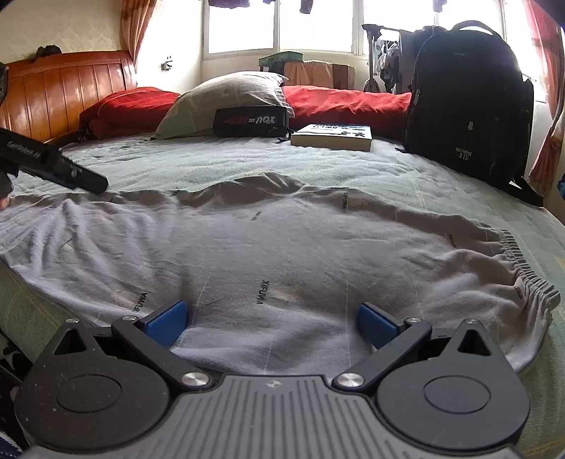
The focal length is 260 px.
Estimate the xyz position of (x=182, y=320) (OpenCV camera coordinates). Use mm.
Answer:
(-48, 40, 128)

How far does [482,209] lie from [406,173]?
0.149m

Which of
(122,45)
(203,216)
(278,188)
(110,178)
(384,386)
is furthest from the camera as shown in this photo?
(122,45)

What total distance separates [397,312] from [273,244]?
9.9 centimetres

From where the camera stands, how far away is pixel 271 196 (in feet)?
0.877

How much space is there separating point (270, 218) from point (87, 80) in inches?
64.00

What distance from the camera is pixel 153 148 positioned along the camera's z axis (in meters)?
0.606

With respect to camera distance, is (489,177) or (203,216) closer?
(203,216)

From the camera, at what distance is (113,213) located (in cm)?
24.2

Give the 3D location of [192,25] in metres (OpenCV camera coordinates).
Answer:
(-0.831, -2.203, 1.883)

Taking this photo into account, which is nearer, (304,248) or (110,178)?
(304,248)

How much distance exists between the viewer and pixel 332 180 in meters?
0.328

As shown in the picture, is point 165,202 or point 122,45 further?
point 122,45

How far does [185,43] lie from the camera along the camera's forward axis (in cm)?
190.3

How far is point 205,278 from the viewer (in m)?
0.165

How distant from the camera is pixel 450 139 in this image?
1.626ft

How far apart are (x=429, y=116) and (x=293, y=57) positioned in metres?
1.471

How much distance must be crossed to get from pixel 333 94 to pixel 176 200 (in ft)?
2.987

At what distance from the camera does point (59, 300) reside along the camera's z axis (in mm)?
136

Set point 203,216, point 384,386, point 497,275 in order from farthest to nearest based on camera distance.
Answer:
point 203,216
point 497,275
point 384,386

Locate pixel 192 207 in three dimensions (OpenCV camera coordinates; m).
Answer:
(-0.081, -0.036, 0.254)

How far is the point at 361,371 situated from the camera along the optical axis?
0.060 metres

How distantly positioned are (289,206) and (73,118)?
4.881 ft
